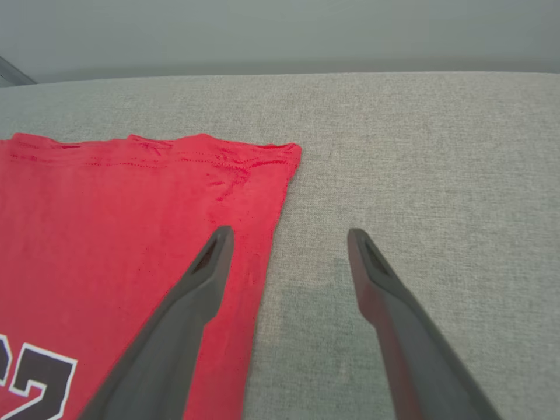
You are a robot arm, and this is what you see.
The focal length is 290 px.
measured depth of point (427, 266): 16 cm.
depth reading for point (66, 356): 16 cm.
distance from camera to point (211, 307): 8 cm.
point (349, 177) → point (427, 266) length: 7 cm.
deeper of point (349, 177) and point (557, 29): Point (557, 29).
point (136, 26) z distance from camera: 41 cm.
